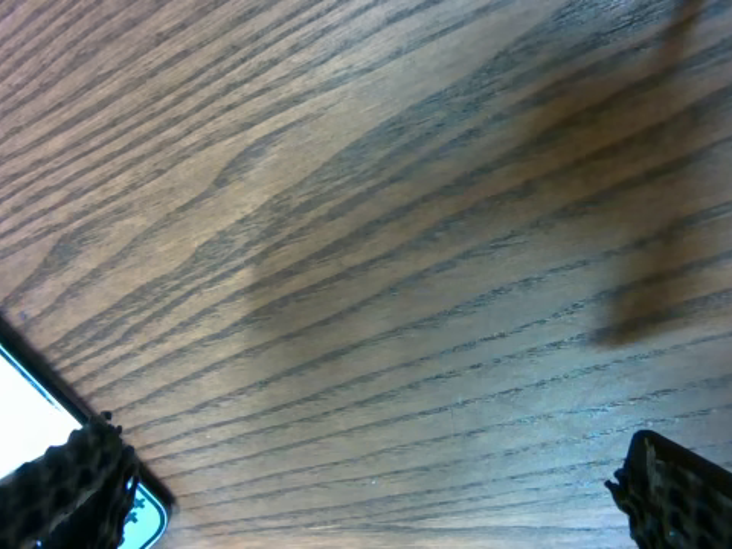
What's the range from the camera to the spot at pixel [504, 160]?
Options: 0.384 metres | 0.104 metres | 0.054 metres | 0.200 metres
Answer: 0.104 metres
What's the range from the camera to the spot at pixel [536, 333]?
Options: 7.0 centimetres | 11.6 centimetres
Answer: 11.6 centimetres
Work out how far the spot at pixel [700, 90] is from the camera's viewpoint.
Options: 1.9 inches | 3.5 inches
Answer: 3.5 inches
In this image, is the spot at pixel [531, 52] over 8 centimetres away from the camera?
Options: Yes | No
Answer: Yes
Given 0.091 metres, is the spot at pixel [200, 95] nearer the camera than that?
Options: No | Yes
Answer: No
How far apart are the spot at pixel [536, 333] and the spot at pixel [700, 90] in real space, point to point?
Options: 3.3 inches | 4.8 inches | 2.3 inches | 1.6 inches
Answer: 2.3 inches
